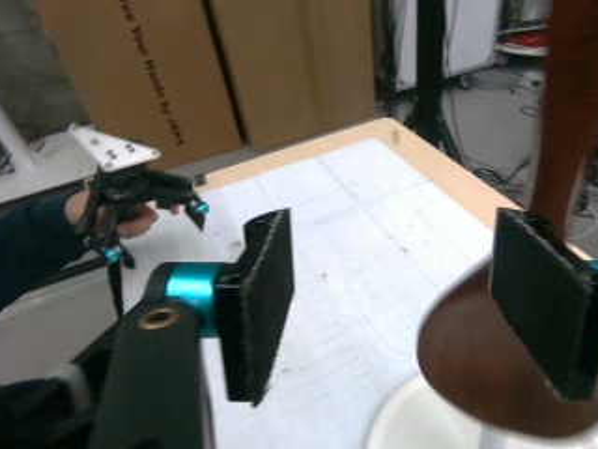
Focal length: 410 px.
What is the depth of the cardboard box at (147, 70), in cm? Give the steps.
True size ≈ 61.8 cm
Opposite edges: (77, 90), (216, 52)
Size in pixels = √((216 − 77)² + (90 − 52)²) = 144 px
Depth = focal length × true size / size in pixels = 410 × 61.8 / 144 = 176.0 cm
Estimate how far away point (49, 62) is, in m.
2.204
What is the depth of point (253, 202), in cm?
70.7
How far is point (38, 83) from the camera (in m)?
2.235
